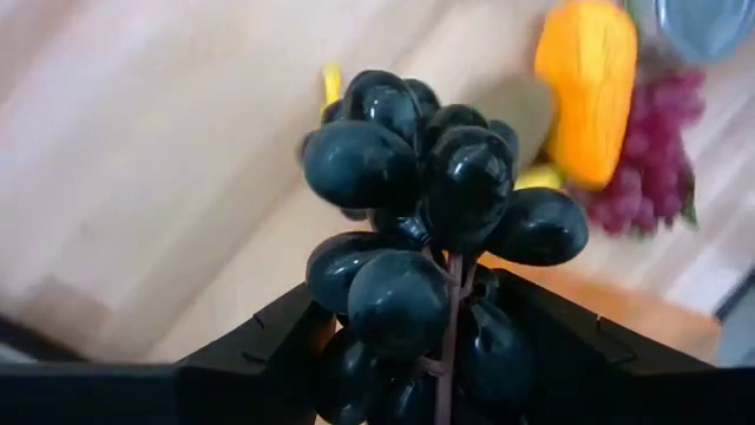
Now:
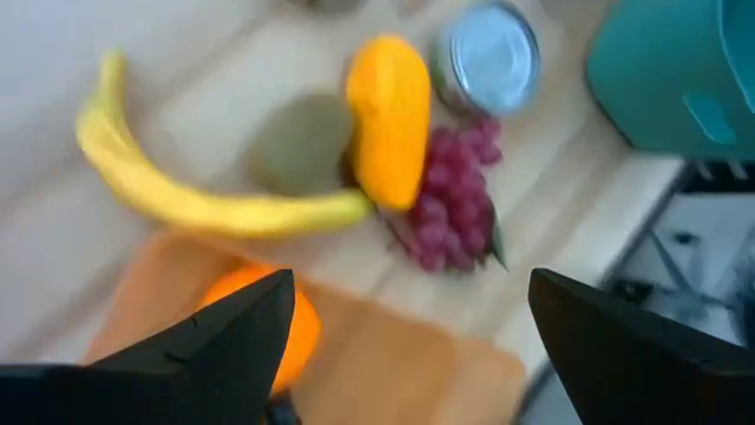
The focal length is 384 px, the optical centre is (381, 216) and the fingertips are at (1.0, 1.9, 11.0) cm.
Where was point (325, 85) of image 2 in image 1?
[509, 59]
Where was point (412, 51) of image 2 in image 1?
[618, 13]
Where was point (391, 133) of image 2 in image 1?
[595, 111]
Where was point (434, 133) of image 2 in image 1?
[632, 101]
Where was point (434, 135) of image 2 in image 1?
[632, 102]
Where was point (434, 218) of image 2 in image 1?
[630, 189]
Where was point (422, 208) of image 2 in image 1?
[618, 180]
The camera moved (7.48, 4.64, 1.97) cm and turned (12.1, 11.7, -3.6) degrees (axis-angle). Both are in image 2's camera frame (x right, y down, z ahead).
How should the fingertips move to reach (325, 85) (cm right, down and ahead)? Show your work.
Same point in image 1: (509, 59)
Lens distortion: small
Without the rotation = (509, 59) rotated by (-12.1, -11.7, 3.6) degrees = (428, 157)
Disparity in x = 428 - 325 = 103 px
Pixels from centre = 428 - 381 = 47 px
Depth = (focal length * move right - pixels from centre * move ahead) / disparity = (384 * 7.48 - 47 * 1.97) / 103 = (2872.32 - 92.59) / 103 = 2779.73 / 103 = 27.0 cm
Right of the camera = (x - centre x) * depth / focal length = (325 - 381) * 27.0 / 384 = -3.9 cm
Down from the camera = (y - centre y) * depth / focal length = (85 - 216) * 27.0 / 384 = -9.2 cm
From the fingertips = (right, down, depth) - fingertips = (-3.9, -9.2, 27.0) - (1.0, 1.9, 11.0) = (-4.9, -11.1, 16.0) cm
Between the fingers? no
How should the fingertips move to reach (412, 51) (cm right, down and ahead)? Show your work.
Same point in image 1: (618, 13)
Lens distortion: small
Without the rotation = (618, 13) rotated by (-12.1, -11.7, 3.6) degrees = (515, 131)
Disparity in x = 515 - 412 = 103 px
Pixels from centre = 515 - 381 = 134 px
Depth = (focal length * move right - pixels from centre * move ahead) / disparity = (384 * 7.48 - 134 * 1.97) / 103 = (2872.32 - 263.98) / 103 = 2608.34 / 103 = 25.3 cm
Right of the camera = (x - centre x) * depth / focal length = (412 - 381) * 25.3 / 384 = 2.0 cm
Down from the camera = (y - centre y) * depth / focal length = (51 - 216) * 25.3 / 384 = -10.9 cm
From the fingertips = (right, down, depth) - fingertips = (2.0, -10.9, 25.3) - (1.0, 1.9, 11.0) = (1.0, -12.8, 14.3) cm
Between the fingers? no
